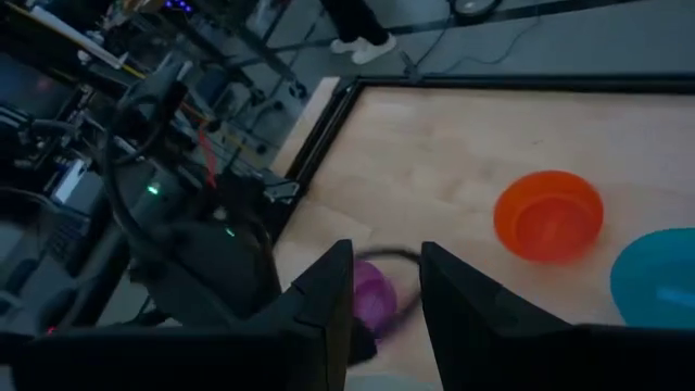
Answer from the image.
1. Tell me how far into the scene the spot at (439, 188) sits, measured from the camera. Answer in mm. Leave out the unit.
584
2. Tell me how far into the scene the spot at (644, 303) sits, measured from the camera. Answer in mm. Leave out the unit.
357
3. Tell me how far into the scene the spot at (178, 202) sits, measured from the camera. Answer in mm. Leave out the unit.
284
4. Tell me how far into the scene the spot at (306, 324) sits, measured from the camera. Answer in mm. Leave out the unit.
60
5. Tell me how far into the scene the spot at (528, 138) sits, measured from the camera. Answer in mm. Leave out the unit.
528
